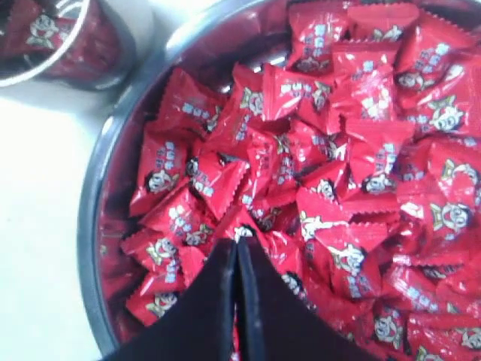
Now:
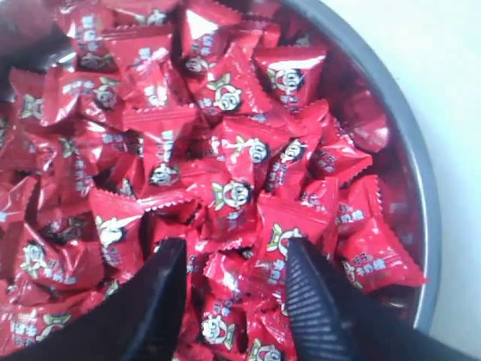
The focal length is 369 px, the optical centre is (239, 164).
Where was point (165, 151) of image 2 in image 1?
[387, 163]
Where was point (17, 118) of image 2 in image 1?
[234, 107]
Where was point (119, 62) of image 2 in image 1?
[341, 71]
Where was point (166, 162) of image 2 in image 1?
[386, 173]
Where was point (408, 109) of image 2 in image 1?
out of view
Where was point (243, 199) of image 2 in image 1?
[462, 222]
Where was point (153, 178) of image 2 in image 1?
[367, 186]
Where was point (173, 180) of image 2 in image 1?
[384, 190]
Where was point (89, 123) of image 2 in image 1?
[303, 124]
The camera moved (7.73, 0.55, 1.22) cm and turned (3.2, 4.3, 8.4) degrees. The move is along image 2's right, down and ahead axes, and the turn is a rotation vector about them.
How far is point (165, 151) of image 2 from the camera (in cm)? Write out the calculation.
Match in image 1: (387, 163)
Lens distortion: small
Corrected for the turn = (387, 163) rotated by (-3.2, -4.3, -8.4) degrees = (356, 164)
Shift in x = 356 - 165 = 191 px
Pixels from centre = 356 - 239 = 117 px
Depth = (focal length * move right - pixels from centre * move ahead) / shift = (369 * 7.73 - 117 * 1.22) / 191 = (2852.37 - 142.74) / 191 = 2709.63 / 191 = 14.2 cm
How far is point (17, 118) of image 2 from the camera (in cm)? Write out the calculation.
Match in image 1: (234, 107)
Lens distortion: small
Corrected for the turn = (234, 107) rotated by (-3.2, -4.3, -8.4) degrees = (200, 131)
Shift in x = 200 - 17 = 183 px
Pixels from centre = 200 - 239 = -39 px
Depth = (focal length * move right - pixels from centre * move ahead) / shift = (369 * 7.73 - (-39) * 1.22) / 183 = (2852.37 - (-47.58)) / 183 = 2899.95 / 183 = 15.8 cm
